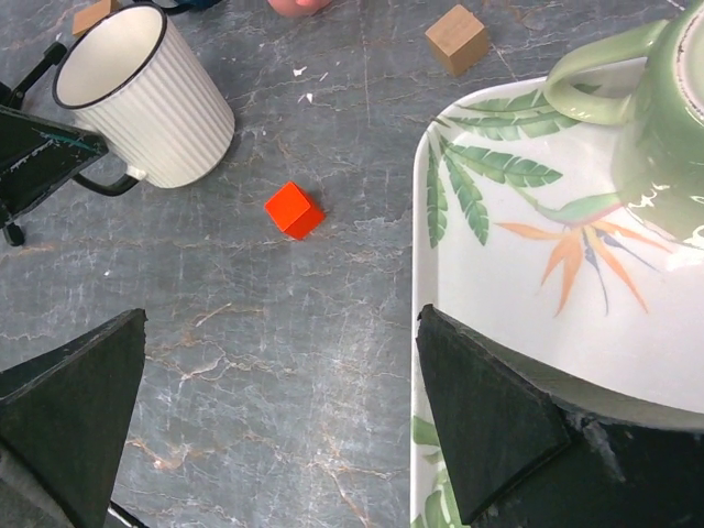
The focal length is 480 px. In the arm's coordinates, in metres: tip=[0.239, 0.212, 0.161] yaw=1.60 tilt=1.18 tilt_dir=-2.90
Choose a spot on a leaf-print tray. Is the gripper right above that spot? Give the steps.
Leaf-print tray: at (539, 263)
Spot straight below the gripper: (400, 349)
Offset right in the image: about 0.078 m
Offset up in the image: about 0.042 m
Image right, in the arm's axes = (cos(yaw), sin(yaw)) = (cos(1.60), sin(1.60)) = (-0.029, 1.000)
Image up, in the arm's axes = (-sin(yaw), cos(yaw)) = (-1.000, -0.029)
Move = offset right * image right + offset up * image up = 0.078 * (-0.029, 1.000) + 0.042 * (-1.000, -0.029) = (-0.044, 0.077) m
New position = tip + move = (0.239, 0.212) + (-0.044, 0.077) = (0.195, 0.289) m
Distance to move = sqrt((-0.044)^2 + 0.077^2) = 0.089 m
Lined up (within 0.02 m)? 0.089 >= 0.02, so no
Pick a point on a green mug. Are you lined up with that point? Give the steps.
Green mug: at (684, 145)
Spot straight below the gripper: (400, 349)
Offset right in the image: about 0.125 m
Offset up in the image: about 0.060 m
Image right, in the arm's axes = (cos(yaw), sin(yaw)) = (cos(1.60), sin(1.60)) = (-0.029, 1.000)
Image up, in the arm's axes = (-sin(yaw), cos(yaw)) = (-1.000, -0.029)
Move = offset right * image right + offset up * image up = 0.125 * (-0.029, 1.000) + 0.060 * (-1.000, -0.029) = (-0.064, 0.123) m
New position = tip + move = (0.239, 0.212) + (-0.064, 0.123) = (0.175, 0.335) m
Distance to move = sqrt((-0.064)^2 + 0.123^2) = 0.139 m
Lined up (within 0.02 m)? 0.139 >= 0.02, so no
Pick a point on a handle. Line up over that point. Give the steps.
Handle: at (604, 110)
Spot straight below the gripper: (400, 349)
Offset right in the image: about 0.117 m
Offset up in the image: about 0.118 m
Image right, in the arm's axes = (cos(yaw), sin(yaw)) = (cos(1.60), sin(1.60)) = (-0.029, 1.000)
Image up, in the arm's axes = (-sin(yaw), cos(yaw)) = (-1.000, -0.029)
Move = offset right * image right + offset up * image up = 0.117 * (-0.029, 1.000) + 0.118 * (-1.000, -0.029) = (-0.121, 0.114) m
New position = tip + move = (0.239, 0.212) + (-0.121, 0.114) = (0.118, 0.326) m
Distance to move = sqrt((-0.121)^2 + 0.114^2) = 0.166 m
Lined up to begin with (within 0.02 m)? 0.166 >= 0.02, so no
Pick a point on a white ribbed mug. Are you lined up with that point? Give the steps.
White ribbed mug: at (138, 90)
Spot straight below the gripper: (400, 349)
Offset right in the image: about -0.120 m
Offset up in the image: about 0.148 m
Image right, in the arm's axes = (cos(yaw), sin(yaw)) = (cos(1.60), sin(1.60)) = (-0.029, 1.000)
Image up, in the arm's axes = (-sin(yaw), cos(yaw)) = (-1.000, -0.029)
Move = offset right * image right + offset up * image up = -0.120 * (-0.029, 1.000) + 0.148 * (-1.000, -0.029) = (-0.145, -0.124) m
New position = tip + move = (0.239, 0.212) + (-0.145, -0.124) = (0.094, 0.088) m
Distance to move = sqrt((-0.145)^2 + (-0.124)^2) = 0.191 m
Lined up (within 0.02 m)? 0.191 >= 0.02, so no
